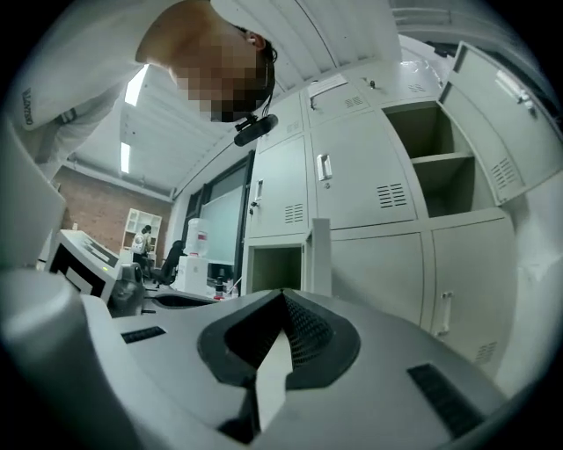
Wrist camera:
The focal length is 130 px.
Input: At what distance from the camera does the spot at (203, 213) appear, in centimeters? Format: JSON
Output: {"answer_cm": 269.7}
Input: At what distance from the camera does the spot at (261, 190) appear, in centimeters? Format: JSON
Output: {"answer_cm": 55.7}
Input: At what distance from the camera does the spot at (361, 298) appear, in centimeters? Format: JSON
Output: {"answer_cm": 27.2}
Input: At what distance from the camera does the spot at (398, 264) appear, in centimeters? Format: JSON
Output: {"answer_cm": 24.2}
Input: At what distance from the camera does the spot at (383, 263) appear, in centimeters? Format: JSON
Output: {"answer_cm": 26.2}
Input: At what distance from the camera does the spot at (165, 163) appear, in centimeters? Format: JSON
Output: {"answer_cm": 232.8}
